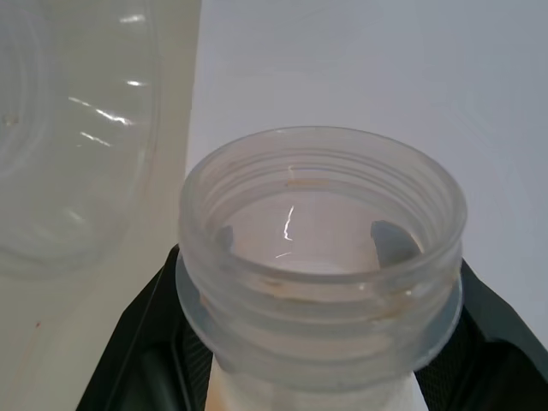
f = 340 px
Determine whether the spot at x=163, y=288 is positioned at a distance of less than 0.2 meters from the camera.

yes

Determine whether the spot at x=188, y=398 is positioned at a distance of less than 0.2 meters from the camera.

yes

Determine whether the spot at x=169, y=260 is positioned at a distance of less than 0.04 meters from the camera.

no

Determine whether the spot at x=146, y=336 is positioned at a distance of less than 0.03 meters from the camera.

no

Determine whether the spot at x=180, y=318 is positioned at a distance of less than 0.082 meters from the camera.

yes

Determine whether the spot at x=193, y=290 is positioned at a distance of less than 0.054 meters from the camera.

no

